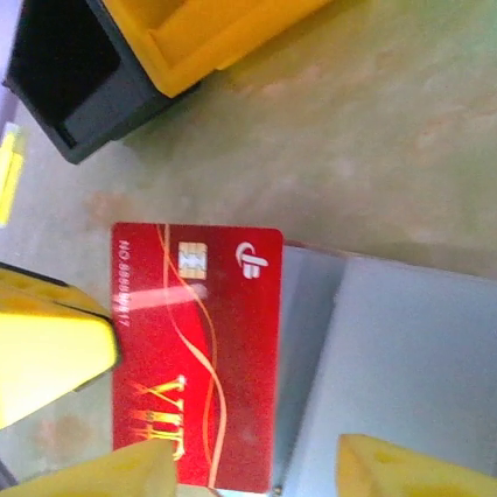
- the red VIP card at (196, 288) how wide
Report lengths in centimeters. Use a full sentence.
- The red VIP card at (196, 288) has a width of 4.9 cm.
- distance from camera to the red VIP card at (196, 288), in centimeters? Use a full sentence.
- The red VIP card at (196, 288) has a depth from the camera of 13.9 cm.
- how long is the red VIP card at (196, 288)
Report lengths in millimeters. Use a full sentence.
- The span of the red VIP card at (196, 288) along its longest direction is 82 mm.
